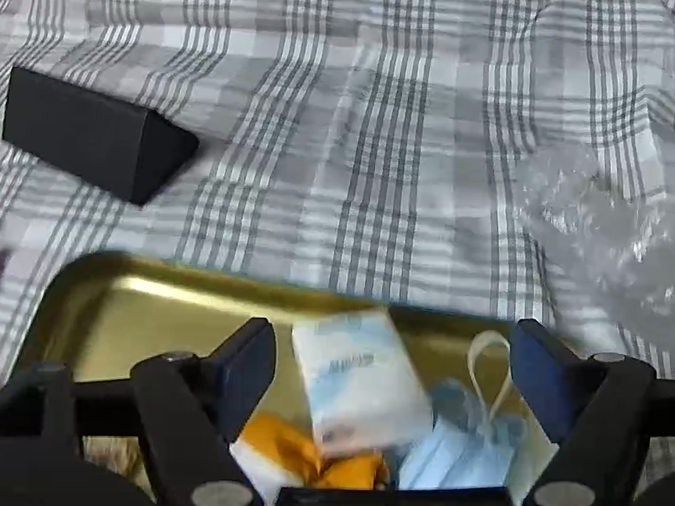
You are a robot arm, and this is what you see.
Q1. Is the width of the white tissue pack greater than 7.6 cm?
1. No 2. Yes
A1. 1

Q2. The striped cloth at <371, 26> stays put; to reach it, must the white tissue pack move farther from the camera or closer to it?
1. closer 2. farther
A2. 2

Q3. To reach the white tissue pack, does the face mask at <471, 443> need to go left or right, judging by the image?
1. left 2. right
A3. 1

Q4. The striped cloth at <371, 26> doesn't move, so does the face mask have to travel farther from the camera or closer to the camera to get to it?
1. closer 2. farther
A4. 2

